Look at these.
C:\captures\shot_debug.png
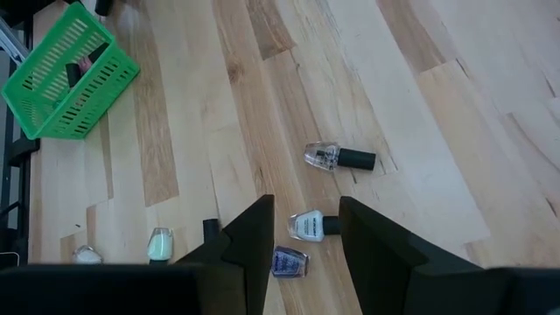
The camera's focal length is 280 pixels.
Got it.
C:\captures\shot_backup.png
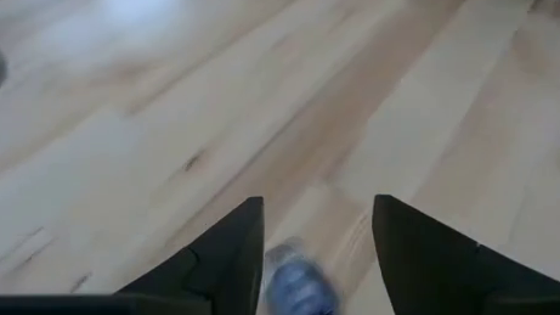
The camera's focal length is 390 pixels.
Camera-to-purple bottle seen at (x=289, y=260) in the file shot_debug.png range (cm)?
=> Its depth is about 24.2 cm.
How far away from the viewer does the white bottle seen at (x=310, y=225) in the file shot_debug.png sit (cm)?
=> I'd say 24.2 cm.
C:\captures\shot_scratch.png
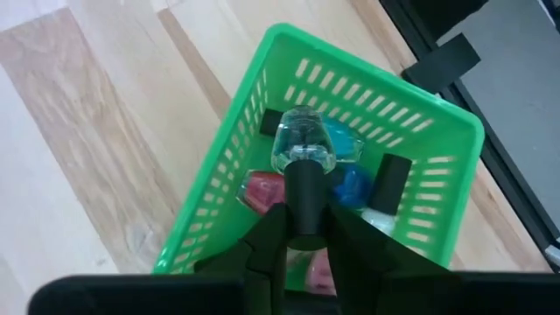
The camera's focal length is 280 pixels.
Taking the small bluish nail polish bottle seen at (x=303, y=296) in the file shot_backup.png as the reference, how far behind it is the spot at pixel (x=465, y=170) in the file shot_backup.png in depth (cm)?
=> Around 5.4 cm, I think.
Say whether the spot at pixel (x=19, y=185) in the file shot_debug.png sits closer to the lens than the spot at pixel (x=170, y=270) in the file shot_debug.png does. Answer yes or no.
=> No.
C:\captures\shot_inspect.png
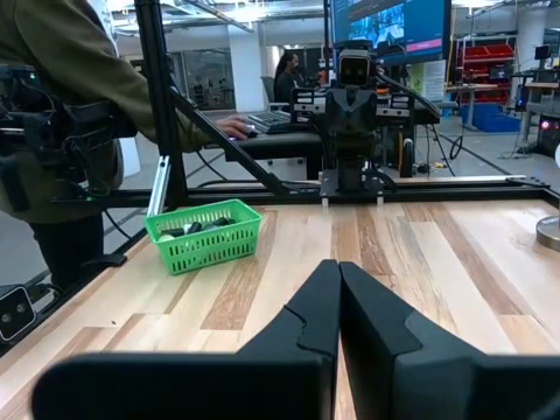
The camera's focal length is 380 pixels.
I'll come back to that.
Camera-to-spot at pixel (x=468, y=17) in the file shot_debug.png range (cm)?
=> About 25.6 cm.
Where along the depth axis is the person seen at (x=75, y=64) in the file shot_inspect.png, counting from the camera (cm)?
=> 76.5 cm from the camera.
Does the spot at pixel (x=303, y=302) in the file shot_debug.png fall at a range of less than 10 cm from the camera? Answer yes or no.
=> No.
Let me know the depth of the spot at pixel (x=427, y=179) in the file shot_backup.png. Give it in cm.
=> Roughly 20.1 cm from the viewpoint.
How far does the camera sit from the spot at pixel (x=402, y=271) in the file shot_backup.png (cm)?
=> About 8.6 cm from the camera.
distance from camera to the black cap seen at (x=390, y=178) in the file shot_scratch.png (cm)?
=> Roughly 15.0 cm.
